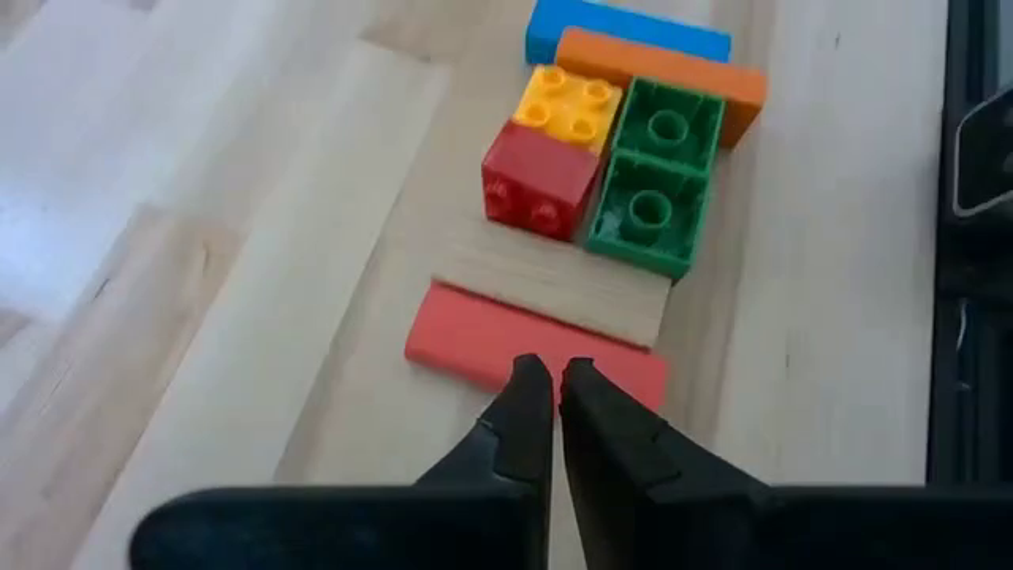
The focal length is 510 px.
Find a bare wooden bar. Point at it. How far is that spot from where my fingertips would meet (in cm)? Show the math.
Where the fingertips would meet: at (558, 379), depth ~ 11.0 cm
Bare wooden bar: at (546, 285), depth ~ 15.9 cm
Ahead = object depth - fingertip depth = 15.9 - 11.0 = 4.9 cm
Right of the fingertips ~ 0.1 cm
Down from the fingertips ~ -2.0 cm
Total distance = sqrt(ahead**2 + right**2 + down**2) = sqrt(4.9**2 + 0.1**2 + (-2.0)**2) = 5.3 cm
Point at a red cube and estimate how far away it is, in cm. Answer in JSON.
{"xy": [538, 178], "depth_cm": 15.1}
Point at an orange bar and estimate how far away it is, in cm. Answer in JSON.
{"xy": [665, 72], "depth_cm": 17.5}
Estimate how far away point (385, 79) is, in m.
0.201
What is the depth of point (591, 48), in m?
0.178
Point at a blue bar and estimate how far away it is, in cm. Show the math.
Position in the image: (626, 27)
Opposite edges: (526, 33), (722, 33)
Size in the image = 722 - 526 = 196 px
True size ~ 7.4 cm
Distance = focal length * true size / size in the image = 510 * 7.4 / 196 = 19.3 cm
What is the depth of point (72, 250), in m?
0.176
